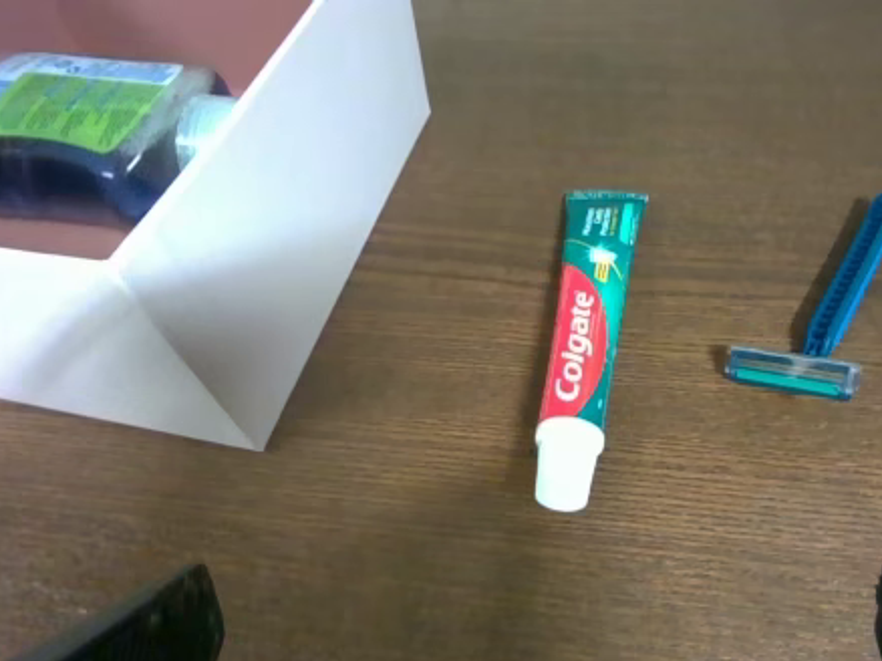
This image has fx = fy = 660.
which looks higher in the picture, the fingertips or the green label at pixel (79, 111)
The green label at pixel (79, 111).
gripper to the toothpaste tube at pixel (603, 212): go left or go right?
right
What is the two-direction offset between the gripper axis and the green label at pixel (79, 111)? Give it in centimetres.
left by 17.6, then up by 5.5
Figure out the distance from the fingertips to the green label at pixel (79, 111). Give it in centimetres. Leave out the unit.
26.8
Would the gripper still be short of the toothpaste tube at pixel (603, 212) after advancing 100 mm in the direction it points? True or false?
True.
